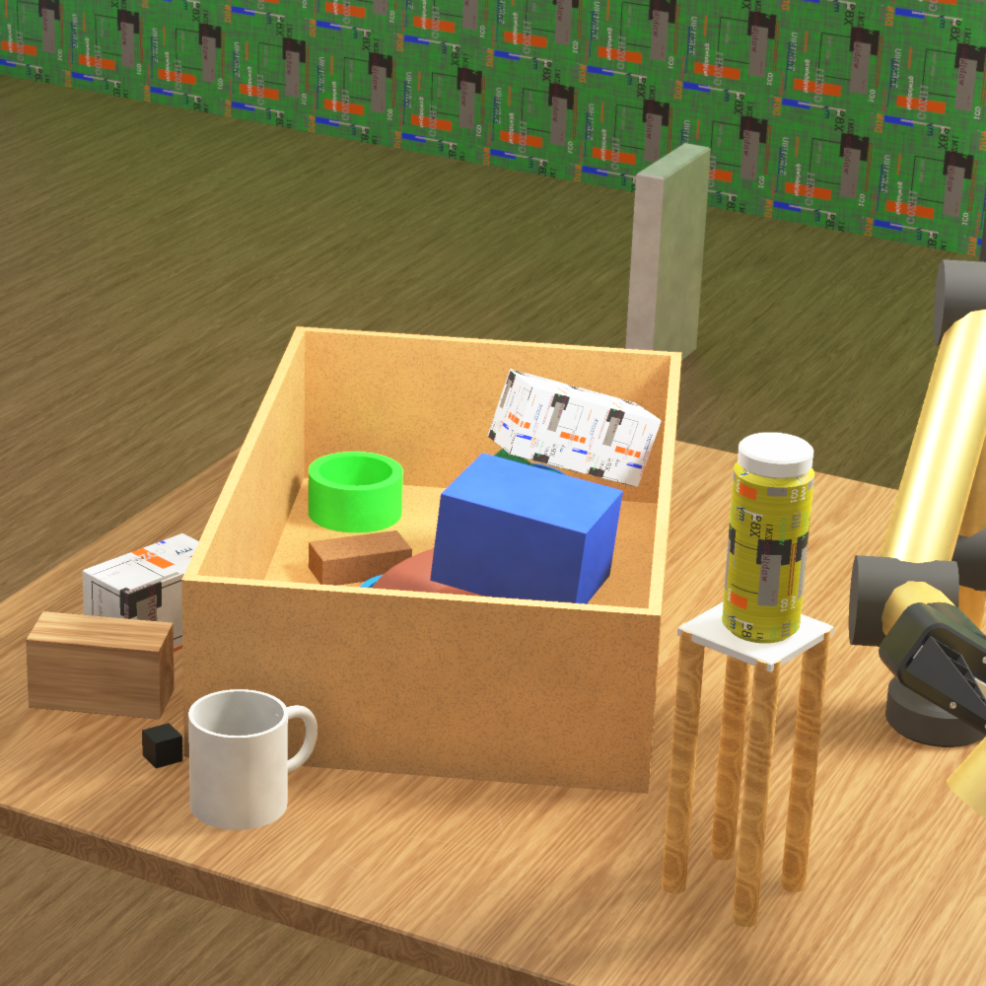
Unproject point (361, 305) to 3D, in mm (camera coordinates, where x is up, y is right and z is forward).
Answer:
(370, -260, 5256)

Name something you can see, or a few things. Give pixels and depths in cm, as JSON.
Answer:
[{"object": "box", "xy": [525, 532], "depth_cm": 231.5}, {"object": "block", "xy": [100, 665], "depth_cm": 233.6}]

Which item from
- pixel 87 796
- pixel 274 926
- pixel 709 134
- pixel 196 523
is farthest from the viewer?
pixel 709 134

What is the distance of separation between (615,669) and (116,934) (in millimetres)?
1228

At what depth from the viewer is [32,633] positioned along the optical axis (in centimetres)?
234.4

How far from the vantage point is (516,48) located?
19.614 ft

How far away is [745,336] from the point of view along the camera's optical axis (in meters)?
5.175

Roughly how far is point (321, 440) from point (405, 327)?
2.359 meters

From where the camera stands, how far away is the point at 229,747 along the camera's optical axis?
2.158m

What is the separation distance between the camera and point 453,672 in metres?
2.236

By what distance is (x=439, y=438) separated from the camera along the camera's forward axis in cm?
279.4

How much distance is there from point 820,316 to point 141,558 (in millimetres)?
3014

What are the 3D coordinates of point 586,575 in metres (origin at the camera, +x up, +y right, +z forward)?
(-0.072, 0.082, 2.332)

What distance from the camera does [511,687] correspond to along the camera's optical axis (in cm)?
223.7

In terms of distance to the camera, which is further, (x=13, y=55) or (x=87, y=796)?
(x=13, y=55)

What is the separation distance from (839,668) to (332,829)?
552mm

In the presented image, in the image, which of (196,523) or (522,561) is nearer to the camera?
(522,561)

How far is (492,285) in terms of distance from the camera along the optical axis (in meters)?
5.387
